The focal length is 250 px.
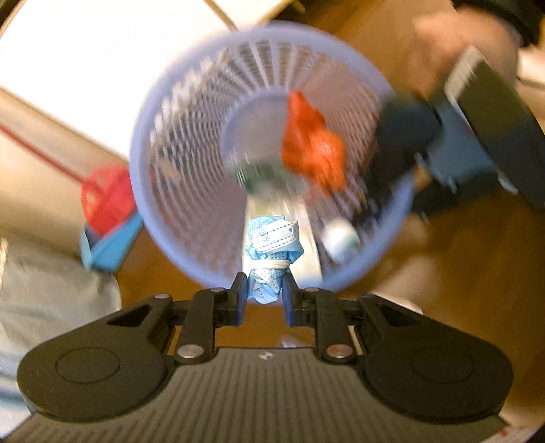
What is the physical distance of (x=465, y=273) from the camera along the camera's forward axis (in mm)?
216

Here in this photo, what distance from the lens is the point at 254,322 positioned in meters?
0.341

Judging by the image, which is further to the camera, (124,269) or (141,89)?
(124,269)

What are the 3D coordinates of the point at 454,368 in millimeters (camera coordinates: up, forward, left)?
(-33, 42, -43)

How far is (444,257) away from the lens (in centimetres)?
23.5

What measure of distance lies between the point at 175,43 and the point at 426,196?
44.9 centimetres

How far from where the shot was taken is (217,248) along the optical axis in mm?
242

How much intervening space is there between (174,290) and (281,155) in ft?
1.056

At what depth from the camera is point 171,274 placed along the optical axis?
0.470m

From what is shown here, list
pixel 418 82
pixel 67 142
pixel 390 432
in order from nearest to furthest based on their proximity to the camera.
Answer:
pixel 390 432
pixel 418 82
pixel 67 142

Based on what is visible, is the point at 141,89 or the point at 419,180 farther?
the point at 141,89

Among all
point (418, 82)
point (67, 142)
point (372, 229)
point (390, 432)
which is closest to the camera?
point (390, 432)

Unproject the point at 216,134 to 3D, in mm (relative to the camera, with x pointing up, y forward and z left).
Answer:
(119, 294, 72)

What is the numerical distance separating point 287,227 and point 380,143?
0.253 feet

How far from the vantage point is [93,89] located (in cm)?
28.9

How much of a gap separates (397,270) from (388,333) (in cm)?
22.8

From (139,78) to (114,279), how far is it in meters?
0.508

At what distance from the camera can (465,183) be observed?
144mm

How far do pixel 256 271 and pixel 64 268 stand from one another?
23.10 inches

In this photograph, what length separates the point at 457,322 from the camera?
205 millimetres

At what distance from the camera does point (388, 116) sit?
120mm

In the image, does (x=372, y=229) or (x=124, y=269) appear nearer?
(x=372, y=229)

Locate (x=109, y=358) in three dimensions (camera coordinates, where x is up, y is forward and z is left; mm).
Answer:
(-32, 47, 41)
